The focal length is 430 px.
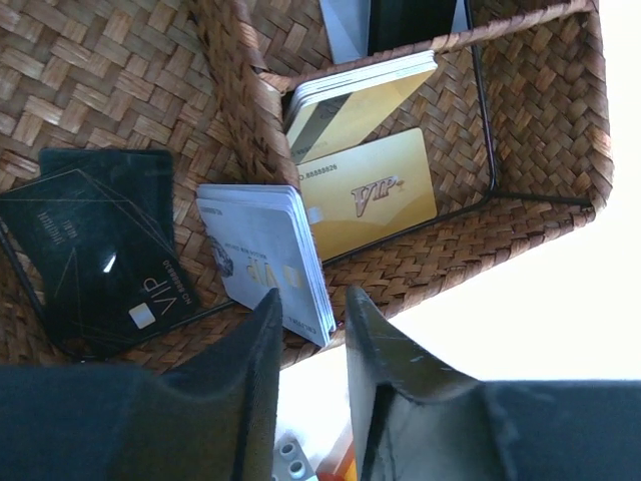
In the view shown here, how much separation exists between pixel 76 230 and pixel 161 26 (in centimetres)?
10.1

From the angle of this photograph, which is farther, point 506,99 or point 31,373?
point 506,99

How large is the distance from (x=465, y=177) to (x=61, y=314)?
23.9cm

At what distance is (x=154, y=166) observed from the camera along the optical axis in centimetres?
20.5

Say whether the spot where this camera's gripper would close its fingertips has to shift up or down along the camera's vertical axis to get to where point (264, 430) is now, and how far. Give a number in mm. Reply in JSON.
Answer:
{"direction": "down", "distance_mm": 20}

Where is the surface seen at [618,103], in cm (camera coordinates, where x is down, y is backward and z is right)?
(-9.9, -31.2, 21.6)

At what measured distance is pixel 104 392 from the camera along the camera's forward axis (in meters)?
0.032

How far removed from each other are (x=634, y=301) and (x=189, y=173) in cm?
37.4

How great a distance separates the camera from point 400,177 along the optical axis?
254 mm

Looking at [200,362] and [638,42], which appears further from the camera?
[638,42]

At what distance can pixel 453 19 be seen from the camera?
244 millimetres

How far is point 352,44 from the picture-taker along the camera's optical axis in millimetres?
226

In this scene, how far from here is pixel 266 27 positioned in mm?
211

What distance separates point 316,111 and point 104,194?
0.363 feet

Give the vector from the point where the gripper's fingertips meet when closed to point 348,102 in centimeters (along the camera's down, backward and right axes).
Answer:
(-7.0, -0.9, 1.1)

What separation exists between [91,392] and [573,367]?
40.1 centimetres

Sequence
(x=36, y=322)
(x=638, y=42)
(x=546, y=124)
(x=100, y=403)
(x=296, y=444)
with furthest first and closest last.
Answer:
(x=638, y=42) > (x=296, y=444) > (x=546, y=124) > (x=36, y=322) > (x=100, y=403)

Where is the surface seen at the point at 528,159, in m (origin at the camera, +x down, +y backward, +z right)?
(-0.048, -0.256, 0.123)

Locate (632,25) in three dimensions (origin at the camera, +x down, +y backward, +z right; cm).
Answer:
(-15.1, -30.2, 21.9)

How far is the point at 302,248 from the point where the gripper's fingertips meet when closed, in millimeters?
17

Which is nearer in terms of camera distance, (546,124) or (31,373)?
(31,373)

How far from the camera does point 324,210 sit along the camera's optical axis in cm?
24.1

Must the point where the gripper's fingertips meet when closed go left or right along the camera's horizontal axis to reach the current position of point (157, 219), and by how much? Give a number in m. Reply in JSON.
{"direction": "left", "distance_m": 0.078}

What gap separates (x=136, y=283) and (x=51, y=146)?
72mm

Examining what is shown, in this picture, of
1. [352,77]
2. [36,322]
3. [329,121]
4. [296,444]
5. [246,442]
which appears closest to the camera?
[246,442]

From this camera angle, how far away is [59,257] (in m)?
0.197

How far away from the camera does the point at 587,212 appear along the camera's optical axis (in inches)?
8.52
